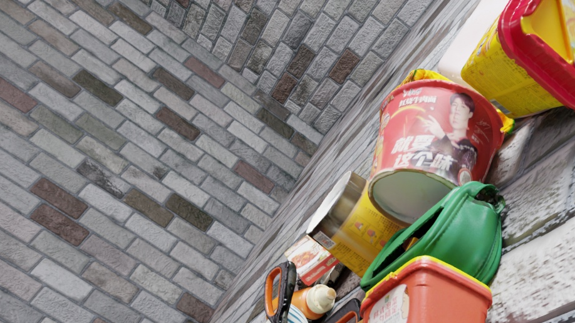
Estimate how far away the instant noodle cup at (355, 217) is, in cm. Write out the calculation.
Edges: (324, 198), (382, 247)
True span ≈ 9.1 cm
Apparent span = sqrt((382 - 324)^2 + (247 - 198)^2) = 76 px
Focal length ≈ 570 px
Depth = focal length * true span / apparent span = 570 * 9.1 / 76 = 68.2 cm
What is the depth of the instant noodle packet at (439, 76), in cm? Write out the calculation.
Edges: (407, 76), (514, 123)
True span ≈ 13.5 cm
Apparent span = sqrt((514 - 407)^2 + (123 - 76)^2) = 117 px
Depth = focal length * true span / apparent span = 570 * 13.5 / 117 = 65.8 cm
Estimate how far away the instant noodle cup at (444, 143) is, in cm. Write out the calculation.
Edges: (413, 80), (413, 222)
True span ≈ 14.8 cm
Apparent span = 222 - 80 = 142 px
Depth = focal length * true span / apparent span = 570 * 14.8 / 142 = 59.4 cm
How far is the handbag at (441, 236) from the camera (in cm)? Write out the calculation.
Edges: (365, 271), (497, 271)
True span ≈ 11.9 cm
Apparent span = 497 - 365 = 132 px
Depth = focal length * true span / apparent span = 570 * 11.9 / 132 = 51.4 cm
